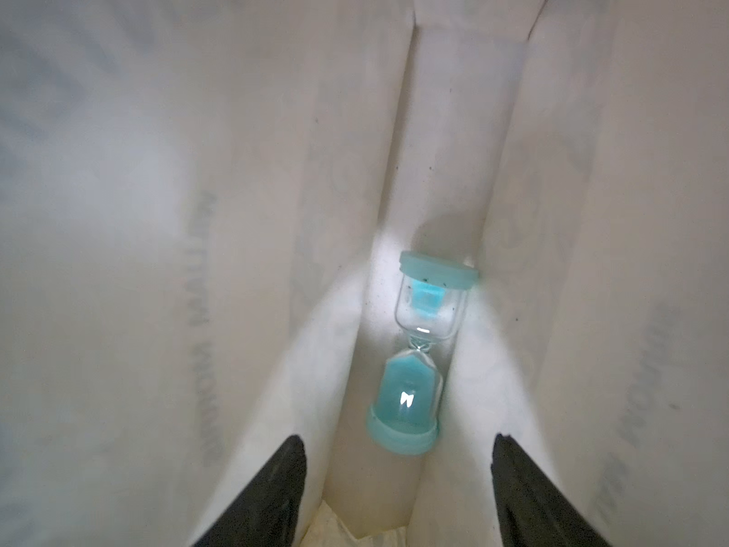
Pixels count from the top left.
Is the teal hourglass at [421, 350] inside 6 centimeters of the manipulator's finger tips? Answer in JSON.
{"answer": false}
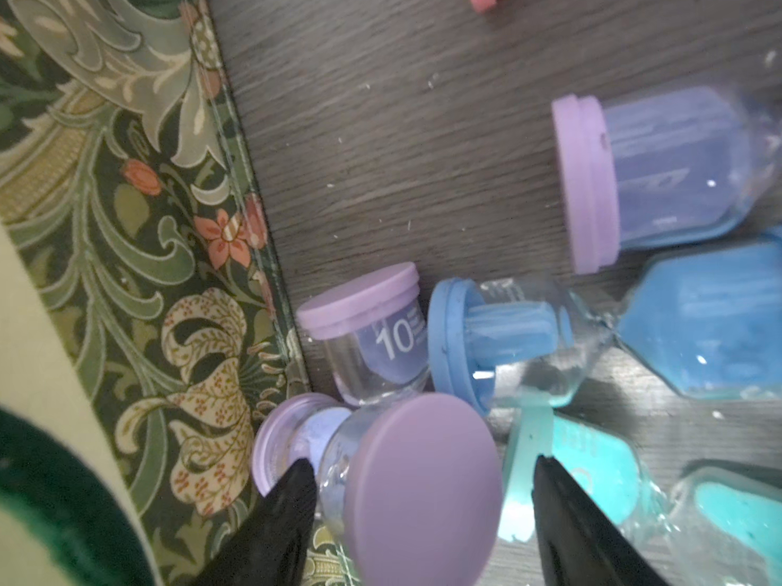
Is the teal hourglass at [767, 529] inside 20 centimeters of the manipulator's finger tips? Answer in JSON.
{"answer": true}
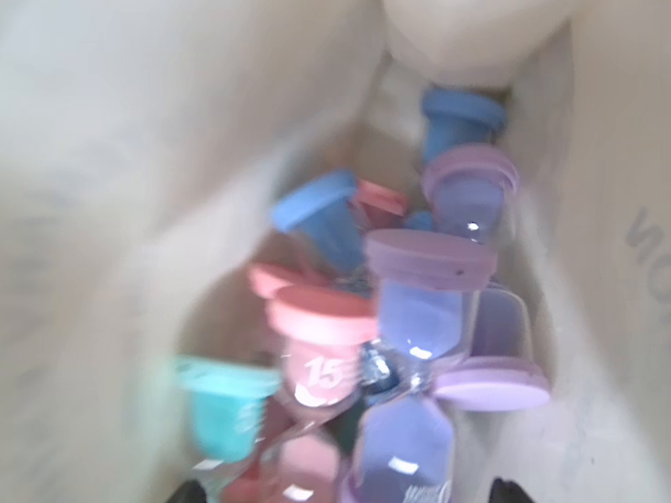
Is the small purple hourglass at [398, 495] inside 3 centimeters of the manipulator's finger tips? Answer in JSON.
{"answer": false}
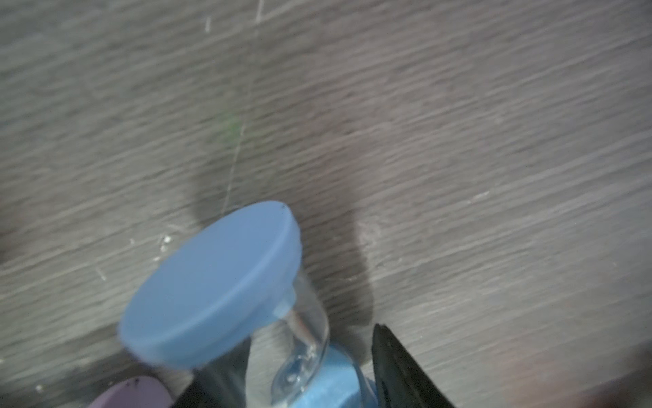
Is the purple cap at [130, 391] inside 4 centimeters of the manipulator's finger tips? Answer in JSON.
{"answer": false}
